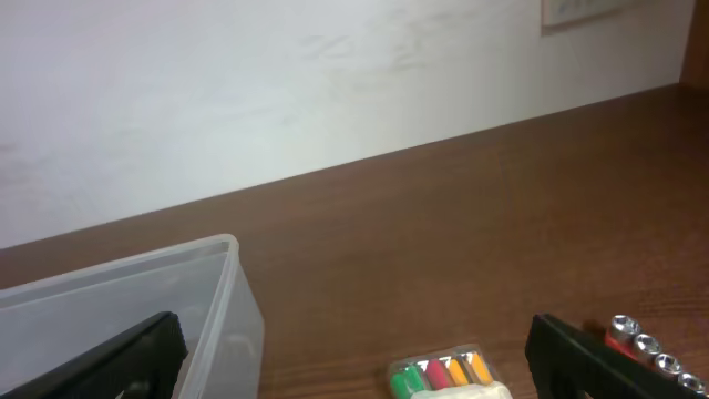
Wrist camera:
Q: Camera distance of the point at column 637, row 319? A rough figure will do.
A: approximately 26 cm
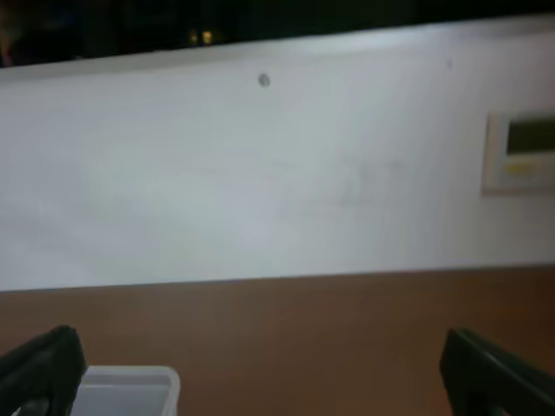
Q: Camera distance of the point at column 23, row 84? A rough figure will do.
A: approximately 57 cm
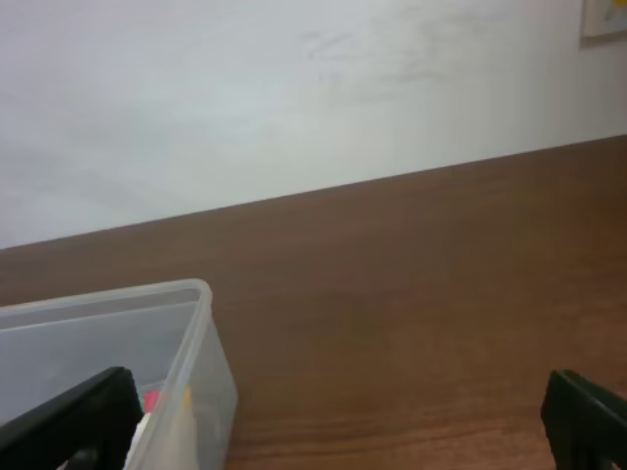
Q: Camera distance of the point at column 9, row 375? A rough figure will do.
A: approximately 33 cm
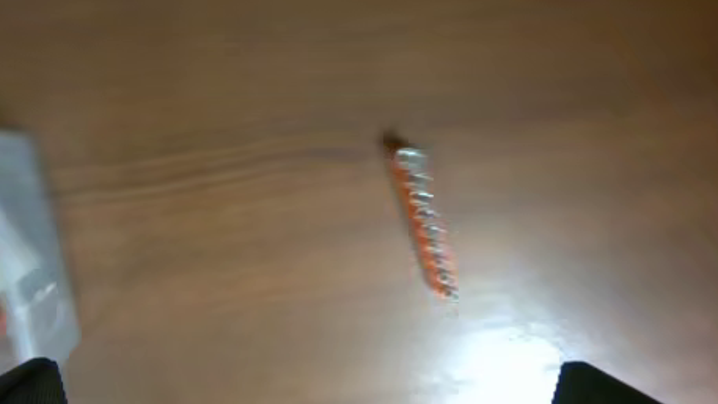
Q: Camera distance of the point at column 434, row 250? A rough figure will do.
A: approximately 40 cm
